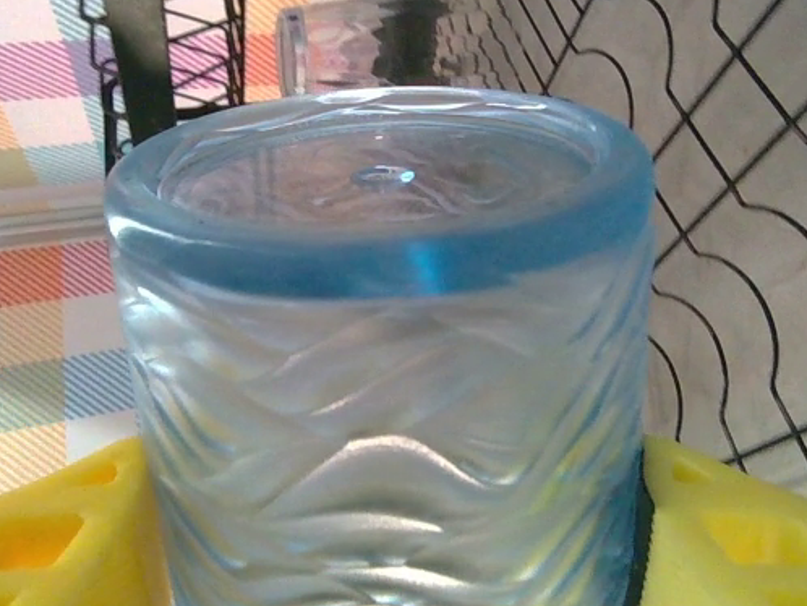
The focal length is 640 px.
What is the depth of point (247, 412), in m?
0.061
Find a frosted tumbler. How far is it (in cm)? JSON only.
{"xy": [383, 287], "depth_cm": 5.6}
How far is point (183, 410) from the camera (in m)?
0.064
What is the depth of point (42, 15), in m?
0.638
